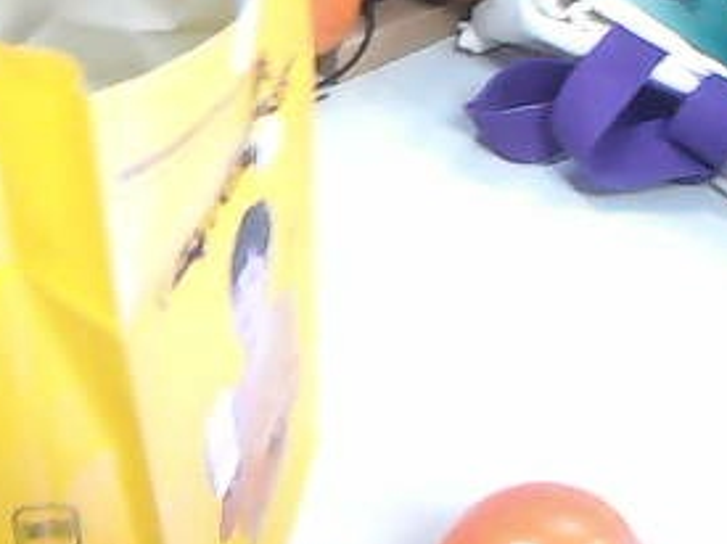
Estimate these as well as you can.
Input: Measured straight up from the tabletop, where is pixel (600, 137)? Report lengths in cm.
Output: 3.6 centimetres
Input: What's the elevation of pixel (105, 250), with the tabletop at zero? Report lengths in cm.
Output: 24.2 centimetres
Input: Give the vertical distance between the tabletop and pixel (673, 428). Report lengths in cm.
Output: 0.0 centimetres
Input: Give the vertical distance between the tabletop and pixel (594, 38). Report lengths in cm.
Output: 6.1 centimetres
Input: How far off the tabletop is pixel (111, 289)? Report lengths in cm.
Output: 23.1 centimetres
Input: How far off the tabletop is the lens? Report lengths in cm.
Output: 43.6 centimetres
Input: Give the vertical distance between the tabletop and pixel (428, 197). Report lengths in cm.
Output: 0.0 centimetres
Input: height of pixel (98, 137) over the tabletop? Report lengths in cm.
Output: 27.3 centimetres
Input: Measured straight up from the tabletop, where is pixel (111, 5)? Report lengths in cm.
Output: 22.1 centimetres
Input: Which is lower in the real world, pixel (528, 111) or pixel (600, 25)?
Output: Pixel (528, 111)
